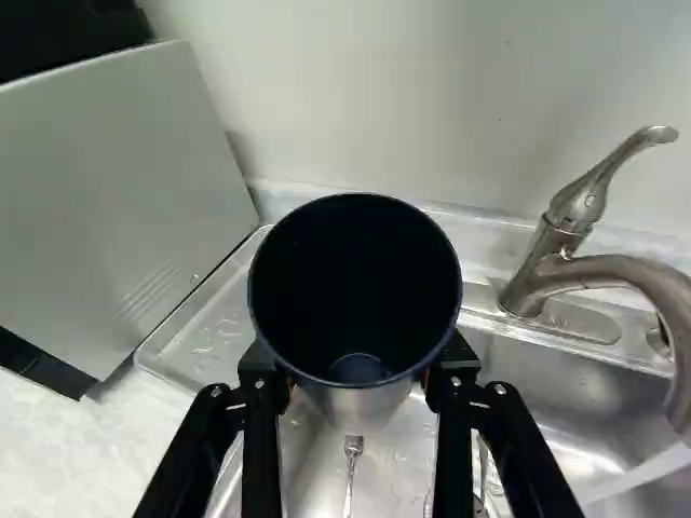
**camera distance: the fork @ (352, 471) less than the spot at pixel (271, 437)?
[a] No
[b] Yes**
a

**Any idea how far the cup @ (354, 286) is from the microwave @ (119, 194)?
[a] 17 cm
[b] 9 cm
[c] 31 cm
[d] 5 cm**
c

**Can you tell how far the cup @ (354, 286) is from the camera?
[a] 16 cm
[b] 33 cm**
a

